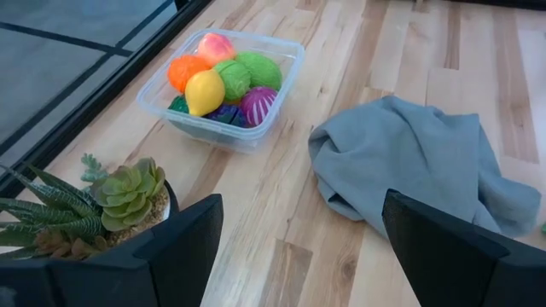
Quick one: in the image, is the green ball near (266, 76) right of the grey cloth near (391, 144) or left of it?
=> left
If the gripper's fingertips can go 0.3m, is the potted succulent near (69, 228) too far away to reach in a straight line?
=> No
If the green ball were slid to the grey cloth near (391, 144), which way would it move in the image, down or up?
=> down
Would a robot that picked up the grey cloth near (391, 144) and carried it to the potted succulent need to move it farther from the camera or closer to the camera?
=> closer
The potted succulent is the goal; which way does the green ball move relative to the camera: farther or closer?
=> closer
